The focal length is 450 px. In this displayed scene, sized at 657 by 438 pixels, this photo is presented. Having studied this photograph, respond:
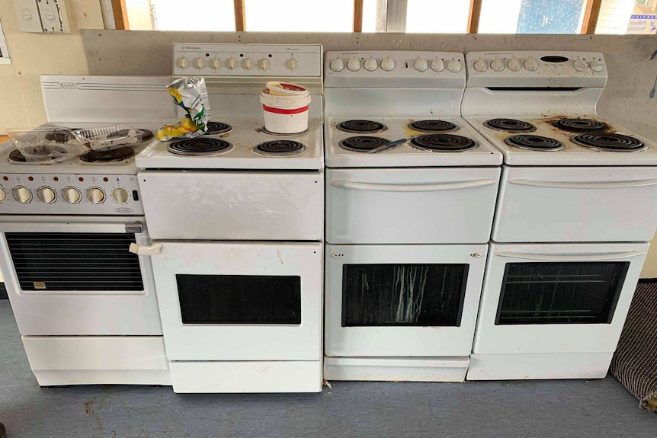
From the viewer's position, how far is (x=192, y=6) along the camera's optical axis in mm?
4305

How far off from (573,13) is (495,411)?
2144 mm

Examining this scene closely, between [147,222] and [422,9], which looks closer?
[147,222]

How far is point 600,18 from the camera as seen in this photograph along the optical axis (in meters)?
2.02

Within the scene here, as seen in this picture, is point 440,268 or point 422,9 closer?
point 440,268

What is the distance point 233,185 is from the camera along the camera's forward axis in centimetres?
130

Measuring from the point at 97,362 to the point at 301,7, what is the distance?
3723 millimetres

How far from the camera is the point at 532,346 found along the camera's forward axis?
166cm

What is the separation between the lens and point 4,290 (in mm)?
2217

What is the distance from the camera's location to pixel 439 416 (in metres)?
1.60

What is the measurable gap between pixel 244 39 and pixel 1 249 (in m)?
1.15

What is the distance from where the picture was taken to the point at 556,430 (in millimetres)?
1541

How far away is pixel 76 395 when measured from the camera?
1.67m

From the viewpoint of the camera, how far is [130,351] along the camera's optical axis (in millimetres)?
1592

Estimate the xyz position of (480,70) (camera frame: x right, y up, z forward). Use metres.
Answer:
(0.60, 0.59, 1.79)

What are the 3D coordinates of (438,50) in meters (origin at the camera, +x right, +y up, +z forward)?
(0.46, 0.70, 1.88)

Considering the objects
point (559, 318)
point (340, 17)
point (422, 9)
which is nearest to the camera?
point (559, 318)

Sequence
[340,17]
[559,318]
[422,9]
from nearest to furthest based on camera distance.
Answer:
[559,318] < [422,9] < [340,17]

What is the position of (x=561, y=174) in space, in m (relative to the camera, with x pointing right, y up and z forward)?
(0.71, 0.14, 1.38)

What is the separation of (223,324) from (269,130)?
681 millimetres

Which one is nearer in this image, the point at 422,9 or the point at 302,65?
the point at 302,65

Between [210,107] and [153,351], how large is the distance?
0.94 m

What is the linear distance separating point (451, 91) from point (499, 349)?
1.01m
